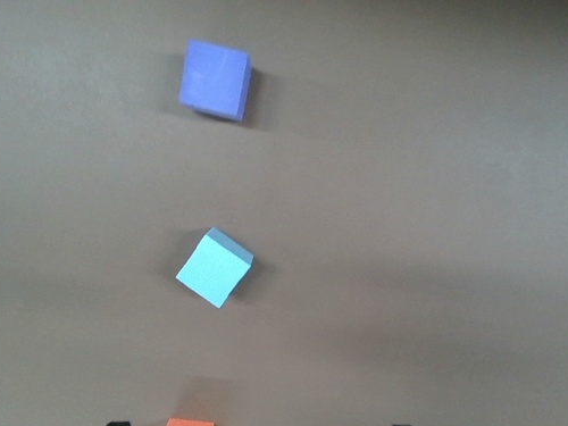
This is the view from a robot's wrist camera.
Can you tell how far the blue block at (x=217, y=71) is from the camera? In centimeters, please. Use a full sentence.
From where the picture was taken, the blue block at (x=217, y=71) is about 43.5 centimeters away.
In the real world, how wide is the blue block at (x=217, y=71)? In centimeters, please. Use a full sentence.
From the image, the width of the blue block at (x=217, y=71) is estimated at 6.5 centimeters.
